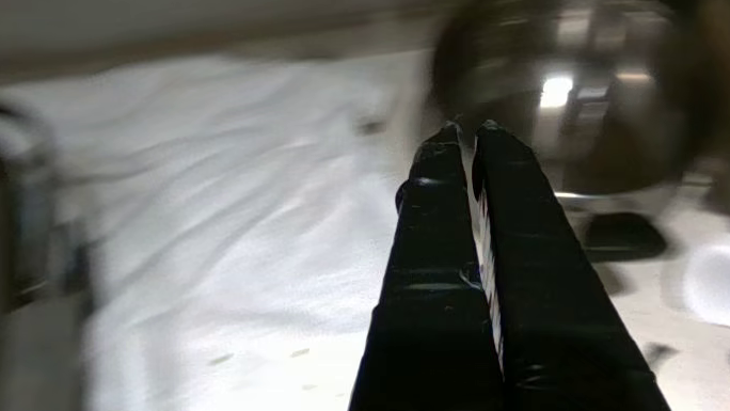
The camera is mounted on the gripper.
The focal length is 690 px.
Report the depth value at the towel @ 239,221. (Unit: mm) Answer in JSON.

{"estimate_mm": 616}

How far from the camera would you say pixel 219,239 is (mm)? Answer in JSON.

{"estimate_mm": 606}

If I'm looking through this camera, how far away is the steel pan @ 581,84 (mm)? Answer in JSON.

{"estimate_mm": 623}

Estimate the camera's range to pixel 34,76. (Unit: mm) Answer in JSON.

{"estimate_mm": 731}

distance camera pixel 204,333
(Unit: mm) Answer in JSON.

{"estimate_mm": 557}

